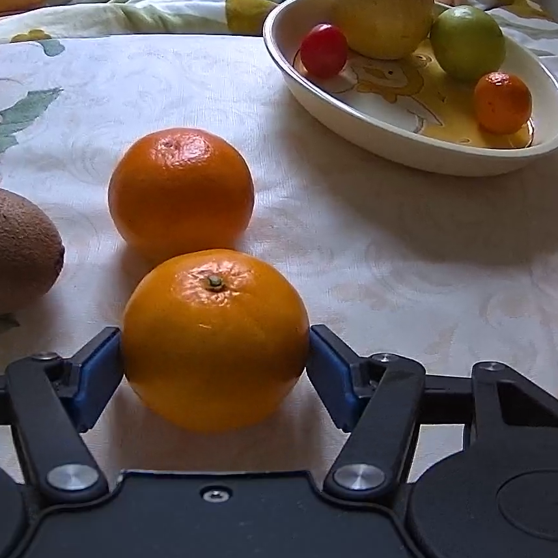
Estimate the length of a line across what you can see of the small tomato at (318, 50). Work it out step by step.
Actual size ≈ 2.9 cm
Endpoints: (302, 38), (343, 68)
Size in pixels = √((343 − 302)² + (68 − 38)²) = 51 px
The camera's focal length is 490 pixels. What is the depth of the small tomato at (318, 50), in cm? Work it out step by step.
Depth = focal length × actual size ÷ size in pixels = 490 × 2.9 ÷ 51 = 27.9 cm
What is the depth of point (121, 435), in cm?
14.7
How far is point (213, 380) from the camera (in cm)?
11.7
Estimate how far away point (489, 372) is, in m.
0.089
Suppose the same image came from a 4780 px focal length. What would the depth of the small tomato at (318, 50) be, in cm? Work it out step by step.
Depth = focal length × actual size ÷ size in pixels = 4780 × 2.9 ÷ 51 = 271.8 cm
